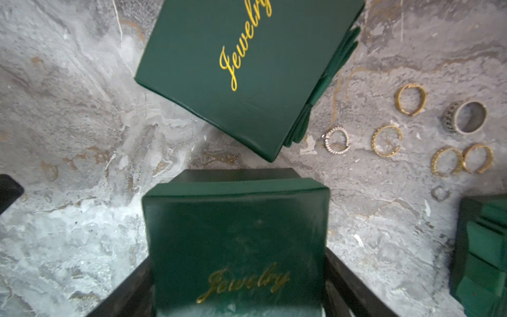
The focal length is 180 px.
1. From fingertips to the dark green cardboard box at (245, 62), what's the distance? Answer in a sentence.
The distance separating the dark green cardboard box at (245, 62) from the fingertips is 95 millimeters.
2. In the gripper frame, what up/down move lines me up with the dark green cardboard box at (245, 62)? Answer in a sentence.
The up/down move of the end effector in its own frame that lines it up with the dark green cardboard box at (245, 62) is 88 millimeters up.
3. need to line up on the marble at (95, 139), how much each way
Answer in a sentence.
Relative to where the gripper currently aims, the marble at (95, 139) lies 112 millimeters to the left and 39 millimeters up.
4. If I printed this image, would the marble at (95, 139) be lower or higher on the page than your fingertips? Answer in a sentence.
In the image, the marble at (95, 139) appears higher than the fingertips.
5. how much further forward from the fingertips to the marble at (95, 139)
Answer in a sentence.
Measured along the approach axis, the fingertips are short of the marble at (95, 139) by 61 millimeters.
